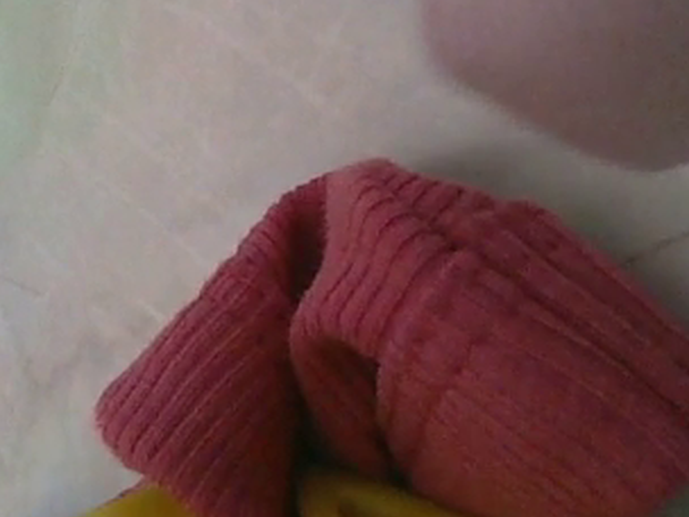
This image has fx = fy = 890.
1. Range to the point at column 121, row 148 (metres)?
0.13
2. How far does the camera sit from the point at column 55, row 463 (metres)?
0.17
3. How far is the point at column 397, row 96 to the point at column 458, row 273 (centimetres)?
3
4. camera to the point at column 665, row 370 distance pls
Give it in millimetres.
65
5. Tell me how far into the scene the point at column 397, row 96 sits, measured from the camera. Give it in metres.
0.09
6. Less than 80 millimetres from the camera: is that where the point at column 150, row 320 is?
Nope.
